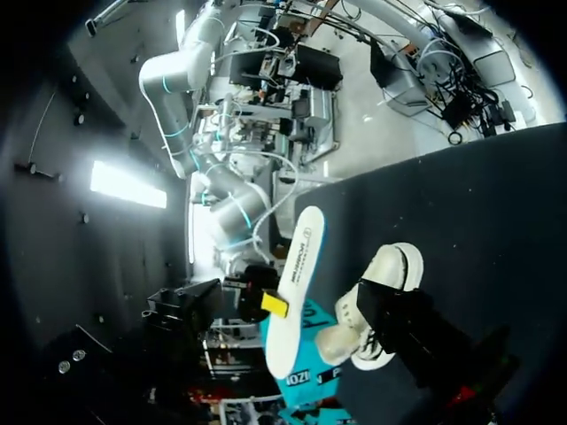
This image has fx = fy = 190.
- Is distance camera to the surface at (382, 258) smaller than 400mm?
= Yes.
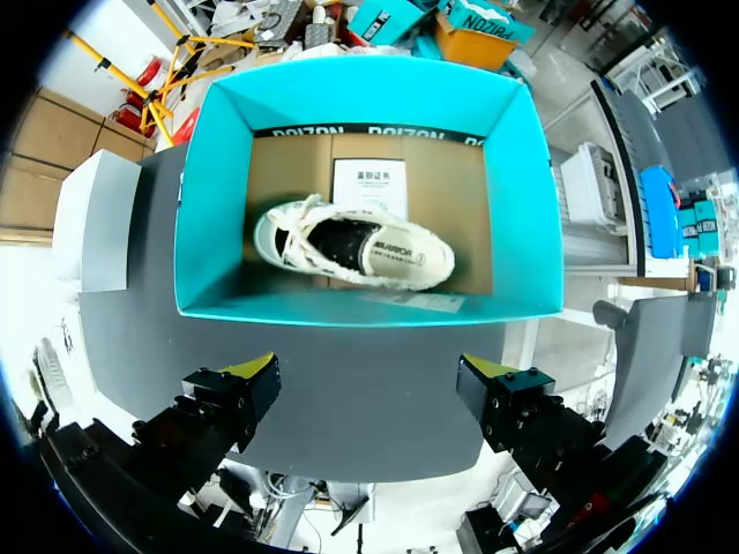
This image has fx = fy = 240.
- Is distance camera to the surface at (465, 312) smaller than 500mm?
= Yes.
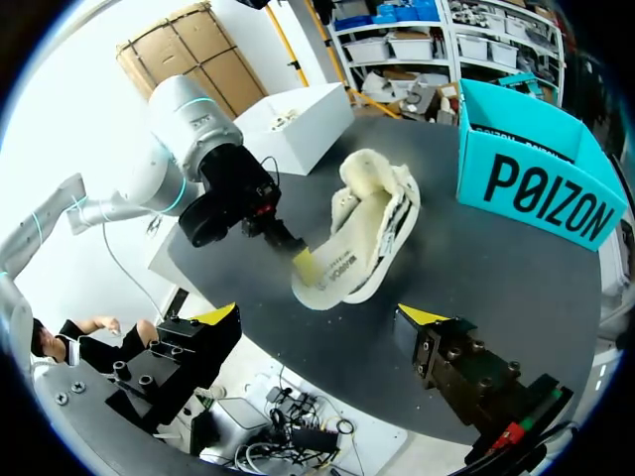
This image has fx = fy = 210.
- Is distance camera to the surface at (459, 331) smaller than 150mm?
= Yes.
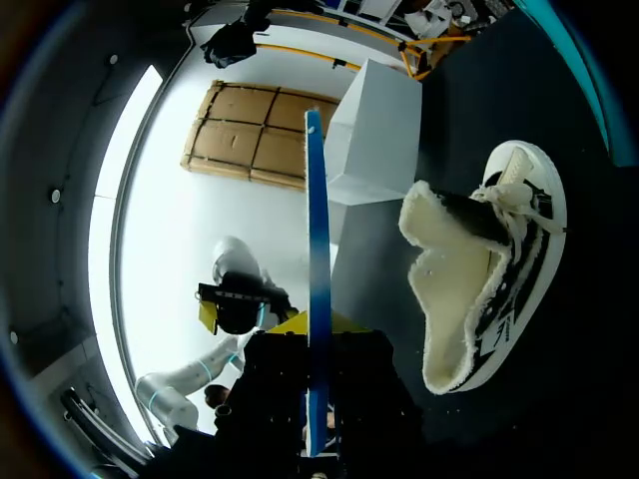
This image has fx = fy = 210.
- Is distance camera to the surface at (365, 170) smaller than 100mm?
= No.
